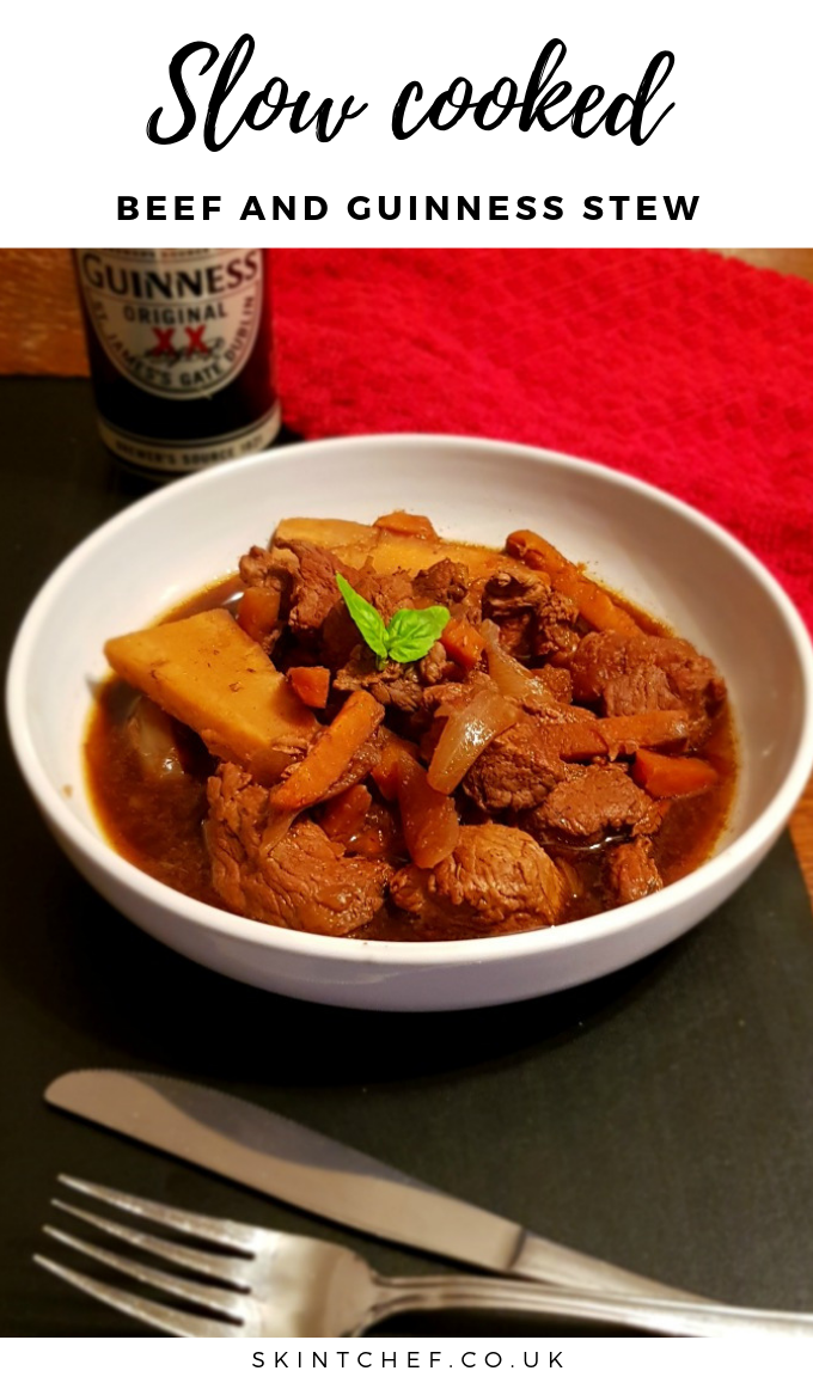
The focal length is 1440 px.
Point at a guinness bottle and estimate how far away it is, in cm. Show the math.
Location: (179, 354)
Opposite edges: (154, 250), (207, 464)
Apparent size = √((207 - 154)² + (464 - 250)²) = 220 px
Actual size ≈ 7.1 cm
Distance = focal length · actual size / apparent size = 1440 · 7.1 / 220 = 46.5 cm
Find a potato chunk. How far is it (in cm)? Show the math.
Location: (387, 546)
Opposite edges: (277, 531), (523, 569)
Apparent size = √((523 - 277)² + (569 - 531)²) = 249 px
Actual size ≈ 7.1 cm
Distance = focal length · actual size / apparent size = 1440 · 7.1 / 249 = 41.1 cm
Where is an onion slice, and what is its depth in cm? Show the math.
Location: (469, 736)
Opposite edges: (432, 787), (500, 695)
Apparent size = √((500 - 432)² + (787 - 695)²) = 114 px
Actual size ≈ 2.7 cm
Distance = focal length · actual size / apparent size = 1440 · 2.7 / 114 = 34.1 cm
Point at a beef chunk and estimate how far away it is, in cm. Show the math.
Location: (286, 869)
Opposite edges: (208, 813), (368, 922)
Apparent size = √((368 - 208)² + (922 - 813)²) = 194 px
Actual size ≈ 4.4 cm
Distance = focal length · actual size / apparent size = 1440 · 4.4 / 194 = 32.7 cm
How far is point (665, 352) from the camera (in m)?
0.53
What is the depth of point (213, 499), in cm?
42.5
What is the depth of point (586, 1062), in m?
0.33
